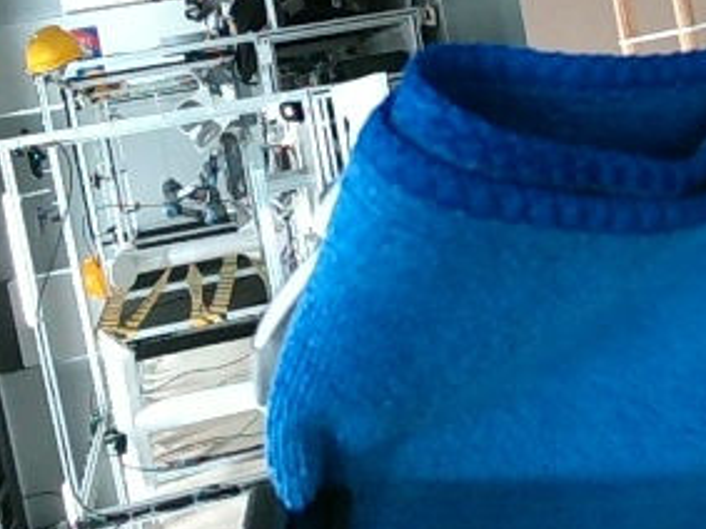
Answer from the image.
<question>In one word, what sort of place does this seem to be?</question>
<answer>Workshop</answer>
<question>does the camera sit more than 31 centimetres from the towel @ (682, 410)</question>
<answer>no</answer>
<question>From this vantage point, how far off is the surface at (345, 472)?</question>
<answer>15.1 centimetres</answer>
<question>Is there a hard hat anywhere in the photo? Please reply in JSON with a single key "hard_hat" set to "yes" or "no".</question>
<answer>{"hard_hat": "yes"}</answer>
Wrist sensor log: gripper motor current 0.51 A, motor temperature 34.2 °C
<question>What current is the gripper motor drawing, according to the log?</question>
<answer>0.51 A</answer>
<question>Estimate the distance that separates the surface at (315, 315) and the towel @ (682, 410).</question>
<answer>6.0 centimetres</answer>
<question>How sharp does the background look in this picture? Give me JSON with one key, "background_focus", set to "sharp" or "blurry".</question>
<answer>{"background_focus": "blurry"}</answer>
